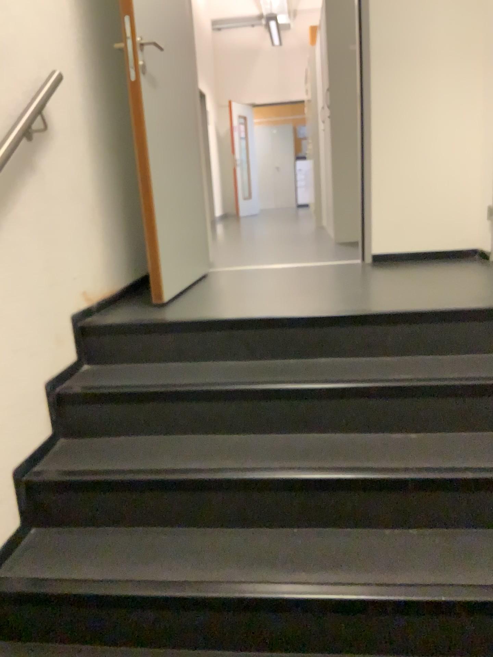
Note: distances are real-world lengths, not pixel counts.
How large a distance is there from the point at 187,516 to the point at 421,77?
2499mm

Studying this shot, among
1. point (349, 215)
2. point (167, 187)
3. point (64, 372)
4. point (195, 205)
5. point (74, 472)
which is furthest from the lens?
point (349, 215)

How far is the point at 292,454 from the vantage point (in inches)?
66.2

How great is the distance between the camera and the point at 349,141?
4195 millimetres

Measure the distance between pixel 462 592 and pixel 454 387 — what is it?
0.64 m

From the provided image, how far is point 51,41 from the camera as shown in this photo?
1.96 meters

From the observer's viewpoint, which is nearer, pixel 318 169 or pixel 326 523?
pixel 326 523

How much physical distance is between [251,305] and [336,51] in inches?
111

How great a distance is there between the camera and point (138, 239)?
2.88m

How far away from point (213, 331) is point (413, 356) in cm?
72

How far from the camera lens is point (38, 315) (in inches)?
70.8

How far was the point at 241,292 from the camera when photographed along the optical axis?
2.55m

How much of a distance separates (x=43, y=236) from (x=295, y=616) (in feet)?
4.52

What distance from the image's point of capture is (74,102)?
216 cm

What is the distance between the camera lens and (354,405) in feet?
5.82

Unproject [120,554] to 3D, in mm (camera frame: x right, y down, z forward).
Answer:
(-342, 640, 1520)

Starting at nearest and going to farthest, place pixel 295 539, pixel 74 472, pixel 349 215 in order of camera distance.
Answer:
pixel 295 539
pixel 74 472
pixel 349 215

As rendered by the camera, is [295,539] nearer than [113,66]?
Yes

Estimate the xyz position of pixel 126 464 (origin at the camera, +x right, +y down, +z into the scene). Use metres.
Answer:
(-0.37, 0.44, 1.69)

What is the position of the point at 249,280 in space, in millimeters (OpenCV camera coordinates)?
(19, -216, 2875)

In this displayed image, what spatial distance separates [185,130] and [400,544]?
6.84ft

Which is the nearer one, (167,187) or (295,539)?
(295,539)

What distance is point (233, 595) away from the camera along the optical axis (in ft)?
4.40
